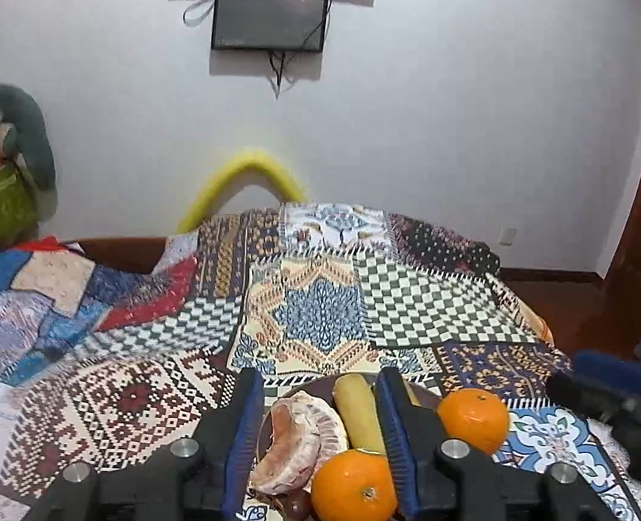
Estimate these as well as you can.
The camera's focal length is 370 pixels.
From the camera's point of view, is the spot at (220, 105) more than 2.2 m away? No.
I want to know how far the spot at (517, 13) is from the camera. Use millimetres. 1175 mm.
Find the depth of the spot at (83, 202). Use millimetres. 1350 mm.
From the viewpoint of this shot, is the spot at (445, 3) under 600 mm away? No.
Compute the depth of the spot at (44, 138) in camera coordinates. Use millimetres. 1131 mm.
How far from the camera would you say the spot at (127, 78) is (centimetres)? 115.7 cm.
